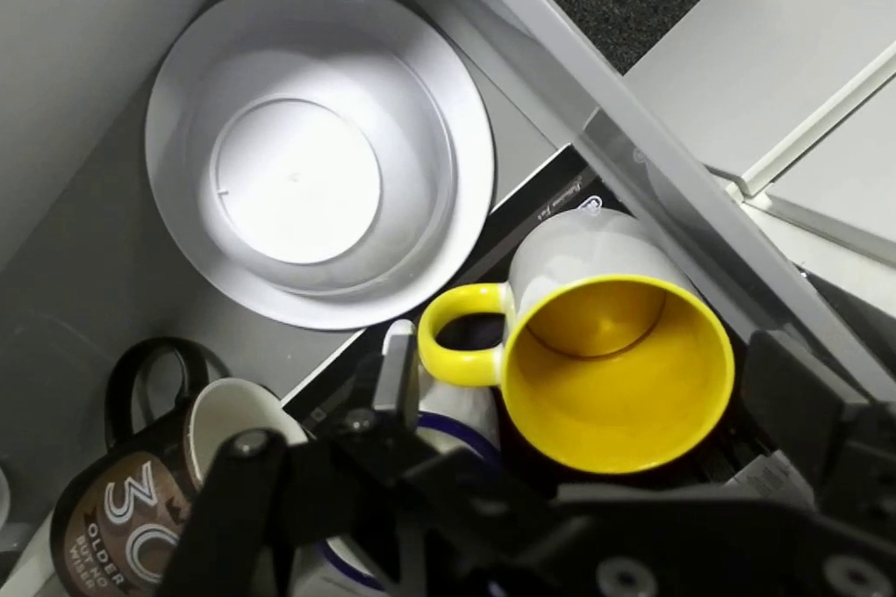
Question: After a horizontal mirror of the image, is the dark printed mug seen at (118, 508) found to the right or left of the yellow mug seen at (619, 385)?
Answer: right

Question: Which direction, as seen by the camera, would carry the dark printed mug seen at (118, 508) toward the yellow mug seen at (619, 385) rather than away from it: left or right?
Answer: right

